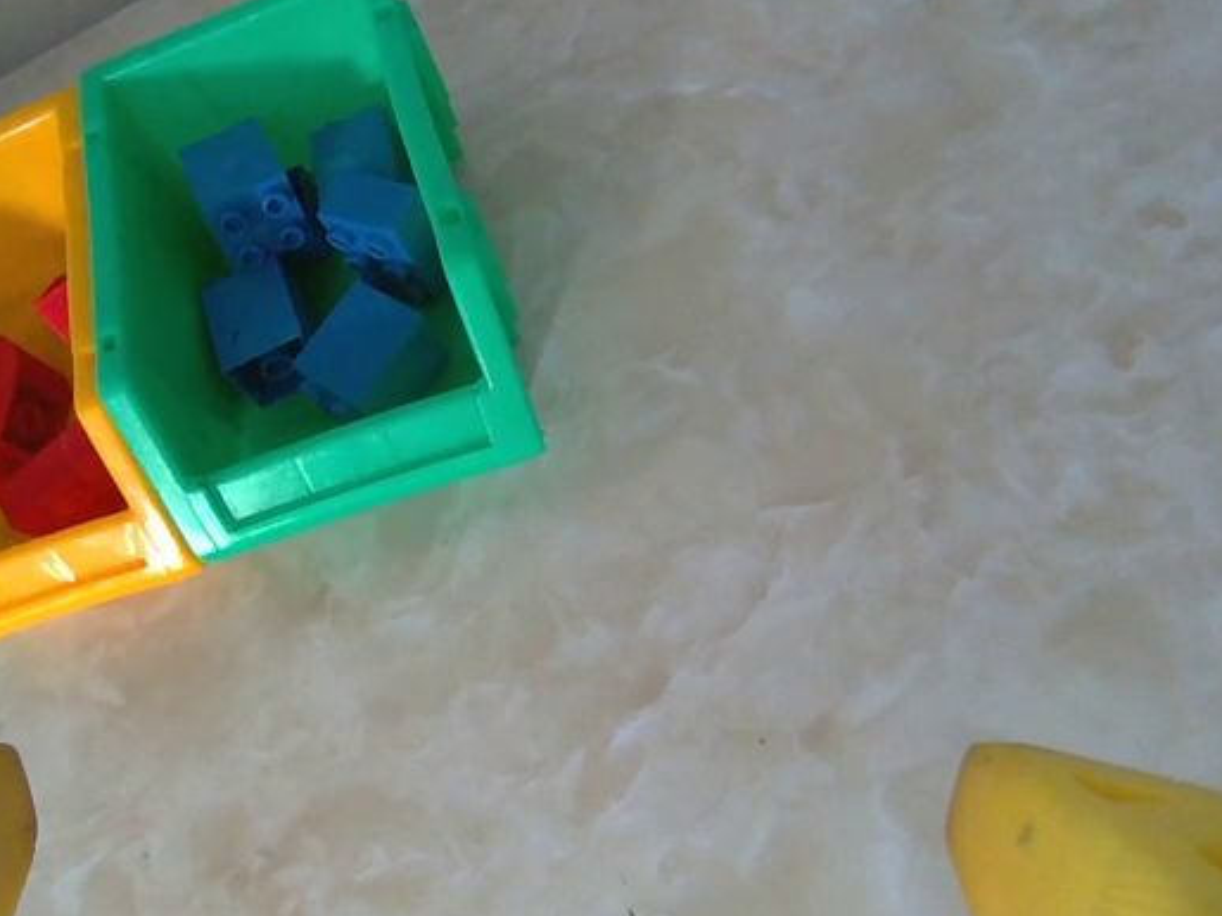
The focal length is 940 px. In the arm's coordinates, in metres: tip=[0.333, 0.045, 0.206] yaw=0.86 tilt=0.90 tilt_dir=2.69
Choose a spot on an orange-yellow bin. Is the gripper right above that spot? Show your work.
Orange-yellow bin: pixel (15, 584)
Spot straight below the gripper: (699, 826)
Error right in the picture ≈ -0.215 m
Error up in the picture ≈ 0.077 m
Picture right, in the arm's axes = (cos(yaw), sin(yaw)) = (cos(0.86), sin(0.86)) = (0.652, 0.758)
Picture up, in the arm's axes = (-sin(yaw), cos(yaw)) = (-0.758, 0.652)
Move = error right · picture right + error up · picture up = -0.215 · (0.652, 0.758) + 0.077 · (-0.758, 0.652) = (-0.199, -0.113) m
Target = tip + move = (0.333, 0.045) + (-0.199, -0.113) = (0.134, -0.068) m
Length of the move = √((-0.199)² + (-0.113)²) = 0.229 m
Lined up (within 0.02 m)? 0.229 ≥ 0.02, so no
